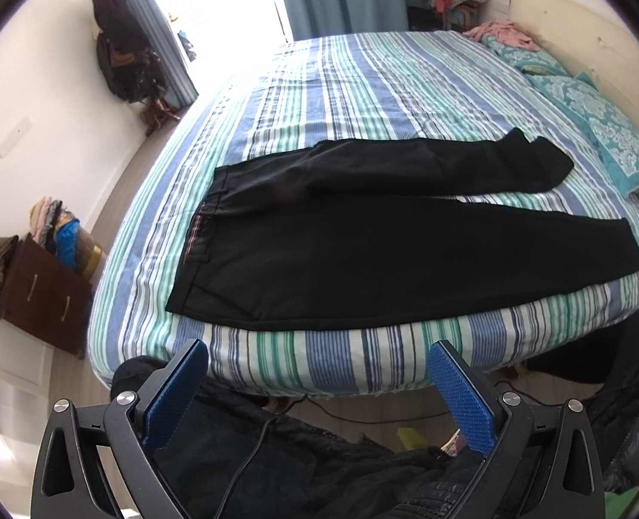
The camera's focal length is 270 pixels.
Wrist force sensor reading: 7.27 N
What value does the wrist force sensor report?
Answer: The wrist force sensor reports 7.27 N.
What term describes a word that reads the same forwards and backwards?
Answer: A palindrome
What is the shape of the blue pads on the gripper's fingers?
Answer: The blue pads are roughly rectangular.
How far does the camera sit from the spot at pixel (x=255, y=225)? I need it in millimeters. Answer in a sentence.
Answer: The camera depth at the spot at pixel (x=255, y=225) is 415 mm.
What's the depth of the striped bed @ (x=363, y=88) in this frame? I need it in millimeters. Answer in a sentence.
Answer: From the viewpoint of this photo, the striped bed @ (x=363, y=88) is 694 mm away.
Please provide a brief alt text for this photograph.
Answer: A robotic gripper faces a bedroom scene in which a black garment is spread out on striped bedding.
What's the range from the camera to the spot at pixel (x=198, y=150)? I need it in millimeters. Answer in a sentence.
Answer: Seen from the camera, the spot at pixel (x=198, y=150) lies at a depth of 645 mm.
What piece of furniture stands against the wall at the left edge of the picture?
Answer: It is a dark brown cabinet with metal handles.
